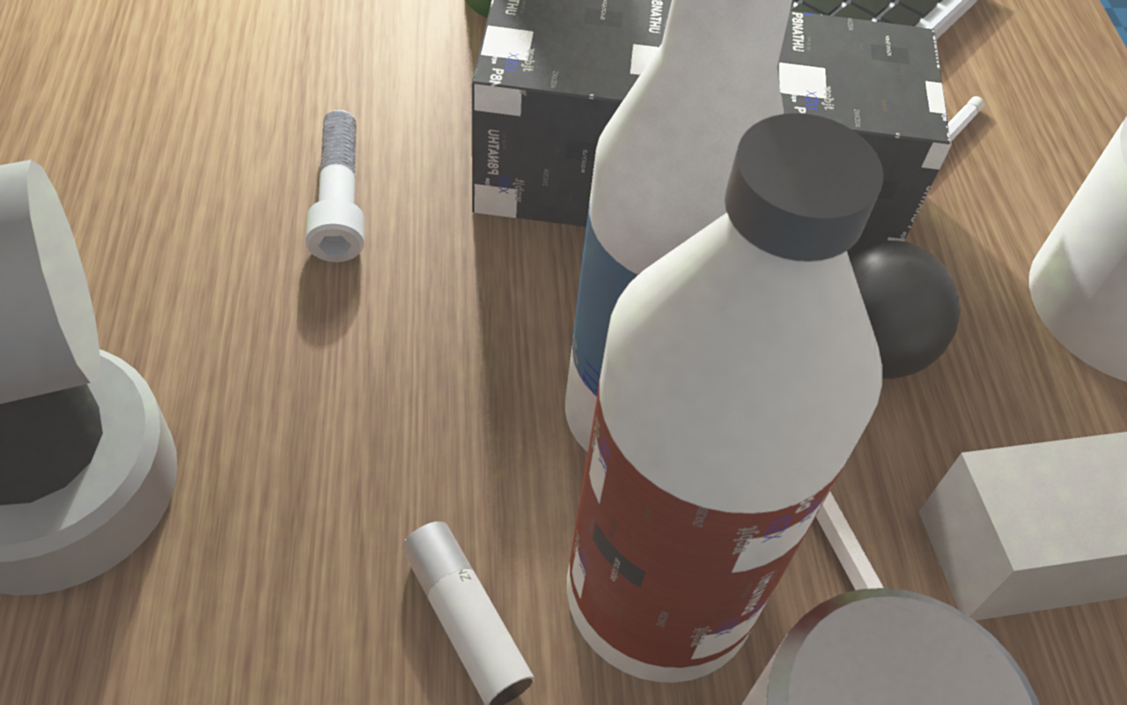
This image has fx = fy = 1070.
Across, is the bottle at <727, 406> bigger than 0.042 m? yes
The bottle at <727, 406> and the ball: which is further from the camera? the ball
What's the spatial distance between the bottle at <727, 406> and the ball at <906, 303>, in m? 0.194 m
In terms of depth, which comes first from the camera: the bolt or the battery? the battery
